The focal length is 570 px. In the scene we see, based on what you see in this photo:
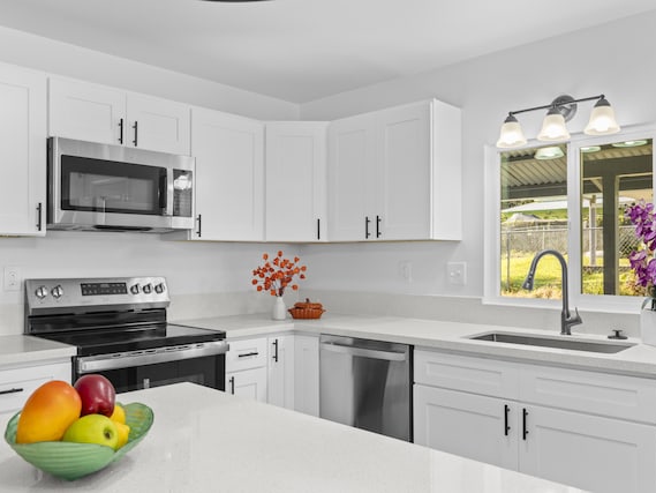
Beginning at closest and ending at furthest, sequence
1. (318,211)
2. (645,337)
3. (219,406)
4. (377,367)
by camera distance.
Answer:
(219,406) < (645,337) < (377,367) < (318,211)

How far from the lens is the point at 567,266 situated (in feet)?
9.90

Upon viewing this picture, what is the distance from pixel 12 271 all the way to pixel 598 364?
2.76 metres

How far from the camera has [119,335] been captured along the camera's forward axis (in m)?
2.90

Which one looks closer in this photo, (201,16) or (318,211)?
(201,16)

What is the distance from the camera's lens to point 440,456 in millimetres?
1124

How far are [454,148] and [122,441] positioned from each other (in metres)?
2.74

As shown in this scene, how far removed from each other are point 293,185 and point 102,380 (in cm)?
272

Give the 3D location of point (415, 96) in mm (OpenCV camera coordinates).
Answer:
(559, -957, 3651)

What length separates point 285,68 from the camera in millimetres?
3556

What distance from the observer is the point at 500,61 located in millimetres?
3243

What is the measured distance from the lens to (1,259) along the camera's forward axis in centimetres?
288

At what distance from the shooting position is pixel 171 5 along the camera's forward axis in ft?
8.71

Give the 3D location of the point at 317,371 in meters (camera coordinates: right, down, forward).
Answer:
(-0.06, 0.71, 3.27)

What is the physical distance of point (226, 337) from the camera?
3.05 meters

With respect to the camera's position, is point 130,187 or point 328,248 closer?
point 130,187

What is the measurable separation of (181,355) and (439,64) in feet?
7.38

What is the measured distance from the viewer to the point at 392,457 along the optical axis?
111 centimetres

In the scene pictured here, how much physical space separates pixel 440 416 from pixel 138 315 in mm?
1774

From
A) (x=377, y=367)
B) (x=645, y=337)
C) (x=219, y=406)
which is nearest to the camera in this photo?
(x=219, y=406)

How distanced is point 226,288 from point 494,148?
193 cm

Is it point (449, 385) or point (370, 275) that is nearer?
point (449, 385)

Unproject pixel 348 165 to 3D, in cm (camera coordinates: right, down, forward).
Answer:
(13, -51, 361)
